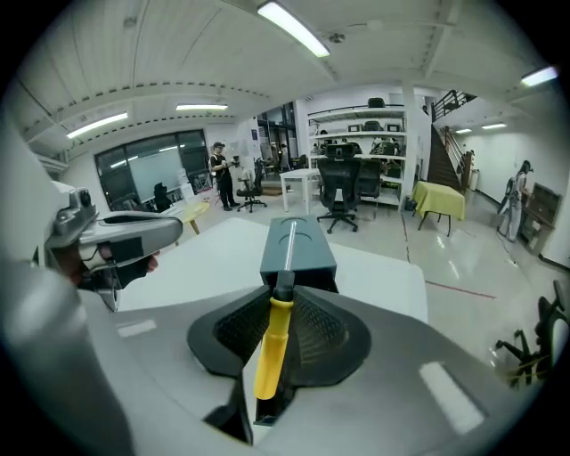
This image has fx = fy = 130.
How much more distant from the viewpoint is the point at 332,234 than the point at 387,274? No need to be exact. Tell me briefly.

Estimated 5 feet.

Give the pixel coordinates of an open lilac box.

There isn't an open lilac box in this view.

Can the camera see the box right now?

yes

